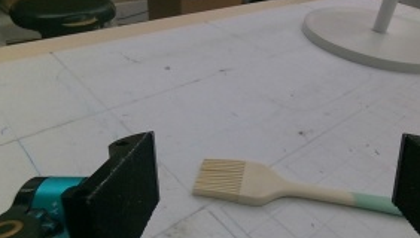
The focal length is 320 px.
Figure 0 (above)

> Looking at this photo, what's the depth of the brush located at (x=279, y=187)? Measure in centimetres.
19.6
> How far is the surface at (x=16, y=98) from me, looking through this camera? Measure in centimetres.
27.8
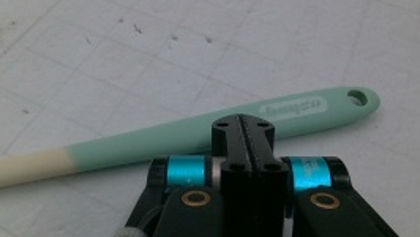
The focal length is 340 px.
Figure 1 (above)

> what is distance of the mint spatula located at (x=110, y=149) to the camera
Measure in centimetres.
11.0
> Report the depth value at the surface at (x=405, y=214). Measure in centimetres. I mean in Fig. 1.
10.8
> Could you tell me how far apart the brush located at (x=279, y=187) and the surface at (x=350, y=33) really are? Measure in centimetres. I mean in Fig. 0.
31.0
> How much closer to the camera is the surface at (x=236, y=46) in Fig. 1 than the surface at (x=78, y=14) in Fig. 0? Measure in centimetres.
92.9
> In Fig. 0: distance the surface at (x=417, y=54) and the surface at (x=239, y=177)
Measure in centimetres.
31.2
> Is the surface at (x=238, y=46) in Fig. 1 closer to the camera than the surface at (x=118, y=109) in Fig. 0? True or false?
True
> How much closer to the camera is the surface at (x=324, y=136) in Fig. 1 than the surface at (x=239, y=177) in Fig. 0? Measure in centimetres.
8.2
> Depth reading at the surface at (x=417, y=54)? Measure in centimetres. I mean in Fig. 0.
37.3
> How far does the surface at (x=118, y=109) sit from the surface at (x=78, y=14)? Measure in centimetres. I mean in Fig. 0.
92.5
